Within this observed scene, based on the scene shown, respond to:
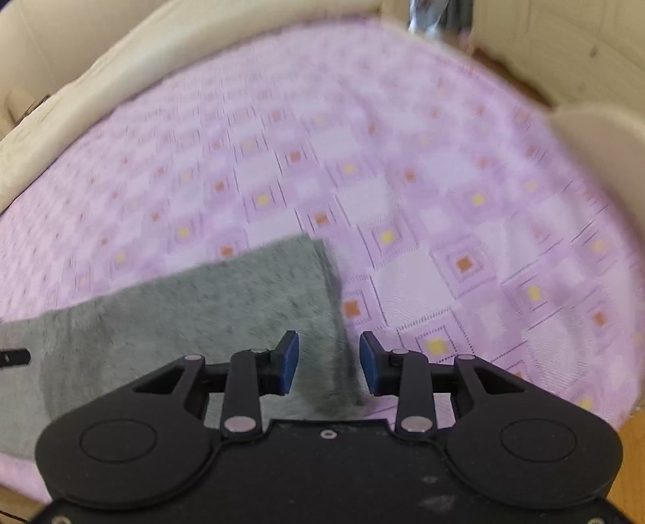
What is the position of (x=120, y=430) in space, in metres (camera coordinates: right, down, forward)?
(-0.047, 0.035, 0.049)

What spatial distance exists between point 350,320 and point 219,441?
116 mm

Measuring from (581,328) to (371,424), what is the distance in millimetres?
157

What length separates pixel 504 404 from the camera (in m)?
0.061

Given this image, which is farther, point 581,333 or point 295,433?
point 581,333

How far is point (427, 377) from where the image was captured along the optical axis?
3.11 inches

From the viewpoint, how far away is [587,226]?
6.43 inches

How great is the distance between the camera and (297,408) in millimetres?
146

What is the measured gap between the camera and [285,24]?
49.1 centimetres

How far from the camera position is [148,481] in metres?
0.038

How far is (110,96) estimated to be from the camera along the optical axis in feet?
1.553

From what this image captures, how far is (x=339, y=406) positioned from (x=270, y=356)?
2.58 inches

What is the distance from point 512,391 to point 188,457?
0.083m

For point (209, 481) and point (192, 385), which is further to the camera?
point (192, 385)

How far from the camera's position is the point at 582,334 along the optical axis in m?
0.130

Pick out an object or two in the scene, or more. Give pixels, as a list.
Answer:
- pink-purple checked sheet [443, 201]
- pants [226, 306]

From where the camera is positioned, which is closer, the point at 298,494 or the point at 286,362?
the point at 298,494

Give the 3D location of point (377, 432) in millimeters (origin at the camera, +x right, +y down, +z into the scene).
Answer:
(10, 34, 59)
